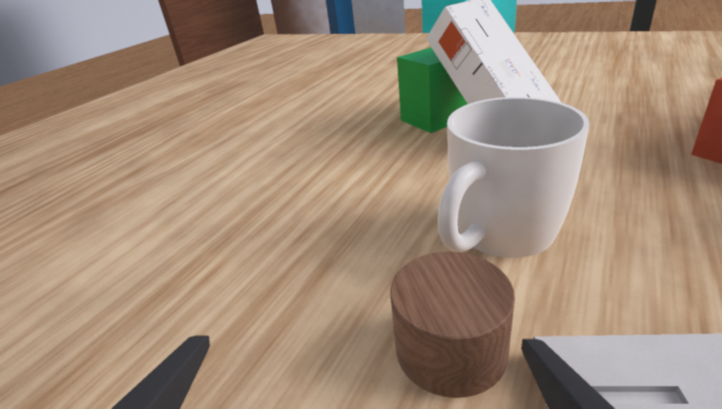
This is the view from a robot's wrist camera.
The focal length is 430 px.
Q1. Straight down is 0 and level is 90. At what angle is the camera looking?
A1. ~58 deg

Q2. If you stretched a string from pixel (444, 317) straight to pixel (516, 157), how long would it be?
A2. ~9cm

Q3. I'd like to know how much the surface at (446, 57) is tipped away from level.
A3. ~90 deg

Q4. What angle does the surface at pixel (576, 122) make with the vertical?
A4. ~0 deg

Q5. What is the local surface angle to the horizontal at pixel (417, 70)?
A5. ~90 deg

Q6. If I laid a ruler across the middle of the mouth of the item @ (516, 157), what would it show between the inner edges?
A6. ~7cm

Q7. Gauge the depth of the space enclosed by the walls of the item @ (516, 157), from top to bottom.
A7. ~7cm

